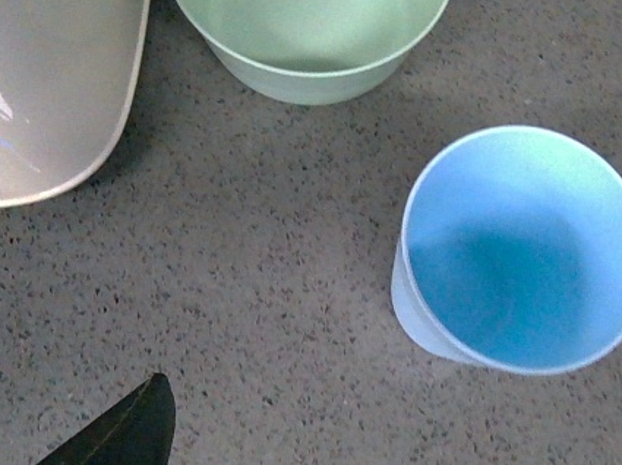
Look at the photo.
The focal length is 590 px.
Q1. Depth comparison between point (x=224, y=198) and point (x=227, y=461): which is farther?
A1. Point (x=224, y=198), by depth.

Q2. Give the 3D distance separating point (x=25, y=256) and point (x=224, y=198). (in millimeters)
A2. ~85mm

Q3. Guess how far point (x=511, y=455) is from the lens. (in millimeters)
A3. Approximately 228mm.

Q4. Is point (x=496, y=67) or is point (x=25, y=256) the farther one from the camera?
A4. Point (x=496, y=67) is further away.

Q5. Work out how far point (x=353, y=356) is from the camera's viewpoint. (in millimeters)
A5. Maybe 239mm.

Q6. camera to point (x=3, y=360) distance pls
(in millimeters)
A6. Maybe 234mm.

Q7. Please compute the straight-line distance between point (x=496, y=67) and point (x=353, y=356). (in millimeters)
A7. Estimated: 158mm.

